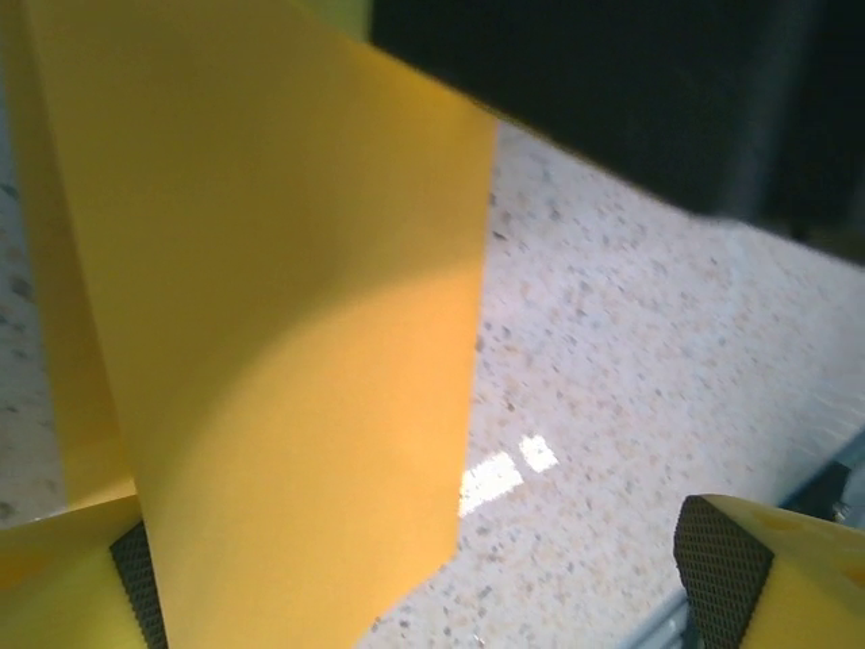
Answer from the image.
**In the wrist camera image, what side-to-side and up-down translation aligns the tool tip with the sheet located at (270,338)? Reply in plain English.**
Move the gripper 34 millimeters left and 22 millimeters up.

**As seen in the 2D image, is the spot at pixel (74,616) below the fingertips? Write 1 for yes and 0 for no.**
1.

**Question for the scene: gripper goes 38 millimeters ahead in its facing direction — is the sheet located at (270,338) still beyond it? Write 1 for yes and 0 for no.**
0

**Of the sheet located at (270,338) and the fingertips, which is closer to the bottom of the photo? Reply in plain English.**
The fingertips are nearer the bottom of the photo than the sheet located at (270,338).

